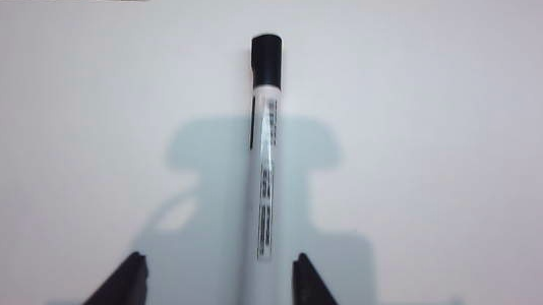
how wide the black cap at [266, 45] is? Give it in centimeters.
around 1.6 cm
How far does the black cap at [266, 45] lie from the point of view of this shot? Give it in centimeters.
around 25.2 cm
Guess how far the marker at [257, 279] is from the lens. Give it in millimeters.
around 209 mm
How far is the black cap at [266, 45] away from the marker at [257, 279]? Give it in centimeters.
around 11.8 cm
